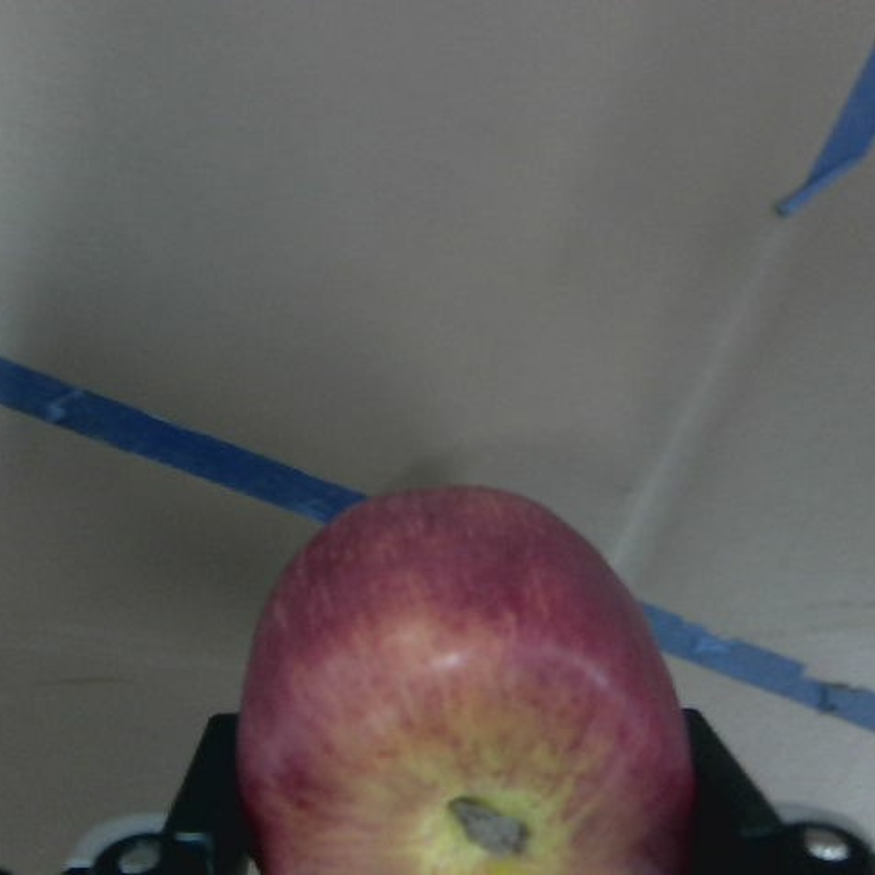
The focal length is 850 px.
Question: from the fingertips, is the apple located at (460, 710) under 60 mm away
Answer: Yes.

